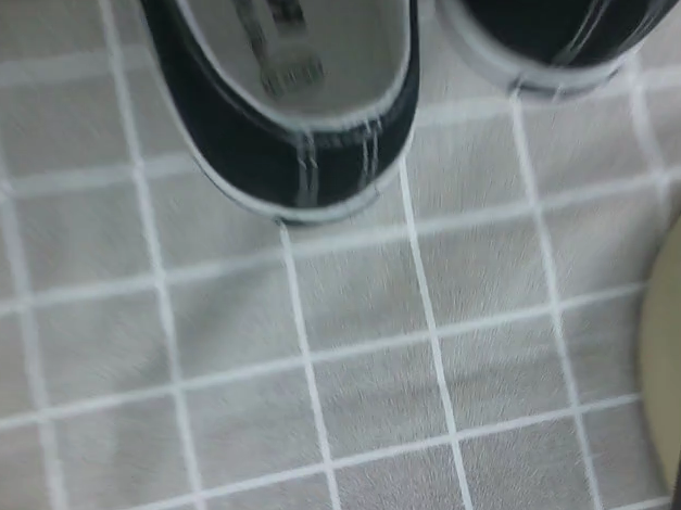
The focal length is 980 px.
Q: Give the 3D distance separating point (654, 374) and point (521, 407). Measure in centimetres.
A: 5.3 centimetres.
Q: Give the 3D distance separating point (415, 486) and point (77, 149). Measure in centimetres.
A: 18.8 centimetres.
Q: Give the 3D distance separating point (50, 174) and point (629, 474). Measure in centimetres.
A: 25.9 centimetres.
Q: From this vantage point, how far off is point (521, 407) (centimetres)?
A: 39.3 centimetres.
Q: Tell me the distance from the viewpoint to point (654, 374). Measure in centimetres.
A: 38.0 centimetres.
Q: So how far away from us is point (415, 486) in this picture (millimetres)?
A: 386 millimetres.
